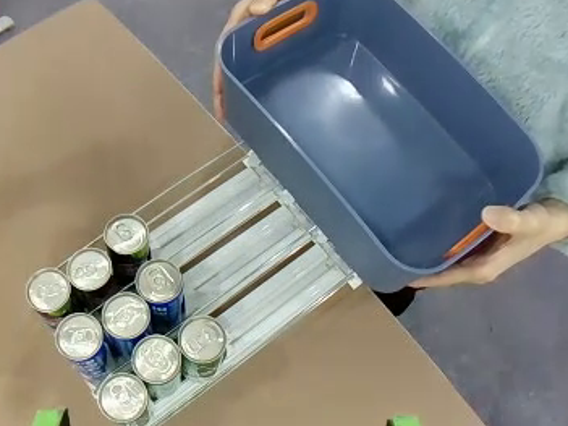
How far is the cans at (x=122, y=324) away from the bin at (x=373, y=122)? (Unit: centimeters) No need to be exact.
35cm
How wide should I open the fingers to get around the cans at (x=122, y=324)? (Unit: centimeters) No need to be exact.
5cm
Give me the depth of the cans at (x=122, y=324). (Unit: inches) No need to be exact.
24in
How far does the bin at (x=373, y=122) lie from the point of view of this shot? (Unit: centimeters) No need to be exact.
63cm
